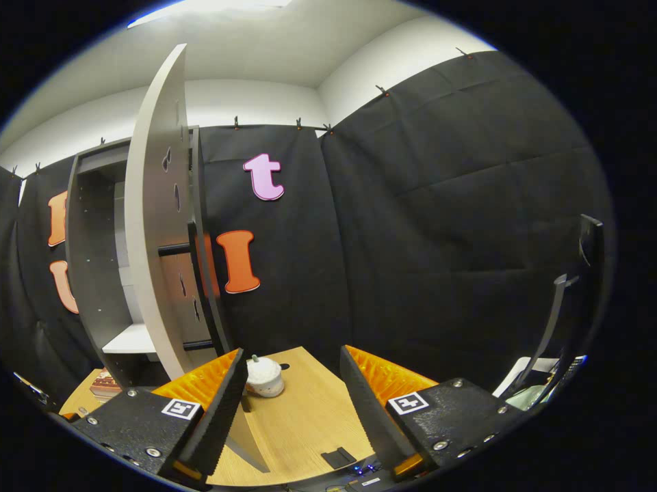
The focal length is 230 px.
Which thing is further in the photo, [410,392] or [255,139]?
[255,139]

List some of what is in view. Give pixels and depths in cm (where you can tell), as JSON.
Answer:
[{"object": "table", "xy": [307, 417]}, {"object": "dark stand", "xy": [564, 307]}, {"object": "door", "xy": [157, 225], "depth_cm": 11.6}, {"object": "small white jar", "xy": [265, 376], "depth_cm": 45.2}]

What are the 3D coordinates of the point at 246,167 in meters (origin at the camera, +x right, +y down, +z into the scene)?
(-0.288, -0.328, 0.708)

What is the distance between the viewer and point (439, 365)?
0.626 meters

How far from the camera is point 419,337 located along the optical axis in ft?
2.295

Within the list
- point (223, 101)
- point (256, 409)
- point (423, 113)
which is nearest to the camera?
point (256, 409)

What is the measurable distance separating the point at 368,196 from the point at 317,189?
210 mm

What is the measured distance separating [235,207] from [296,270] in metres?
0.344

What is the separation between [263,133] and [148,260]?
85.5cm

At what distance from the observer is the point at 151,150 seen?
0.331ft

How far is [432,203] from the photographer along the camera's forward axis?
0.629 metres

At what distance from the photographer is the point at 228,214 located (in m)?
0.680

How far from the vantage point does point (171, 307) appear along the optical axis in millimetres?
116

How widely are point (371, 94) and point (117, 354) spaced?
1.390 metres

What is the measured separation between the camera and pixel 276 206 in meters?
0.774

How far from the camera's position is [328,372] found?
592 mm

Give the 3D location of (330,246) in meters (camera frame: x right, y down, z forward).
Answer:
(0.008, 0.002, 0.886)

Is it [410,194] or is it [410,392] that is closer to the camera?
[410,392]
